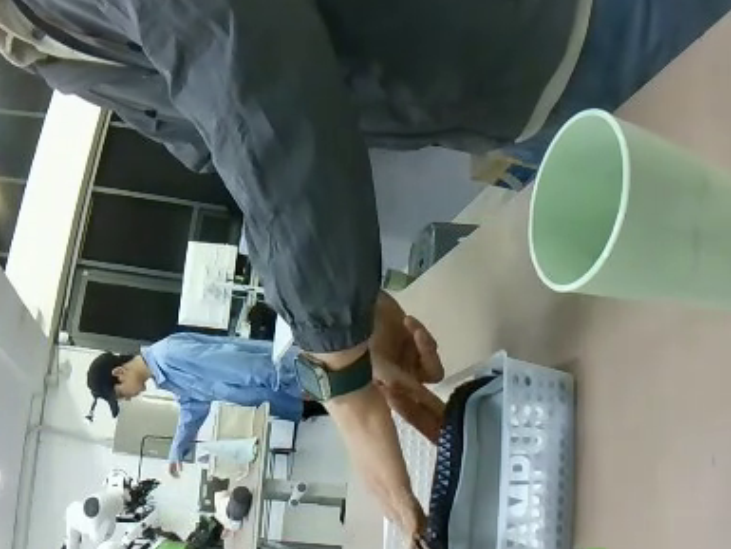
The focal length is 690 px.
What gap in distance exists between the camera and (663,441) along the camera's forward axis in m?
0.44

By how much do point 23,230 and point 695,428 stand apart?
534.5 cm

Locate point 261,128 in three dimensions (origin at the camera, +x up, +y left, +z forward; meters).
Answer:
(0.103, 0.072, 0.475)

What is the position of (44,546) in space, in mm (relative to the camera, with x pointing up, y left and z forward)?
(-2370, 2862, 5371)

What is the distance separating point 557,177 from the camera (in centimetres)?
34.0

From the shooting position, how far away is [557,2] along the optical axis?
56.9cm

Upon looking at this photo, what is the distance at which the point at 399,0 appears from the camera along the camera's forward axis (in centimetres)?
56.1

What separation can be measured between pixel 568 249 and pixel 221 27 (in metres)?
0.28

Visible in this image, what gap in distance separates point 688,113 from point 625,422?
9.18 inches

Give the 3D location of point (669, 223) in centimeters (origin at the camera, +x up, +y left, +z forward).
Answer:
(2.5, -13.3, 28.4)

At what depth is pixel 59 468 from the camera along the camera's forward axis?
5.44 m

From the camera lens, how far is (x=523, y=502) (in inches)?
19.64

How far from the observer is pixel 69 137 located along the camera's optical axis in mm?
4853

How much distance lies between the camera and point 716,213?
0.29 meters

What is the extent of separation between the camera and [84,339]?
5.42m

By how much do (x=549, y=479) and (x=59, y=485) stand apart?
5897 millimetres

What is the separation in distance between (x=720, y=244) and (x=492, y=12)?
0.35 metres

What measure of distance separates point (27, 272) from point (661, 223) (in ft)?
17.82
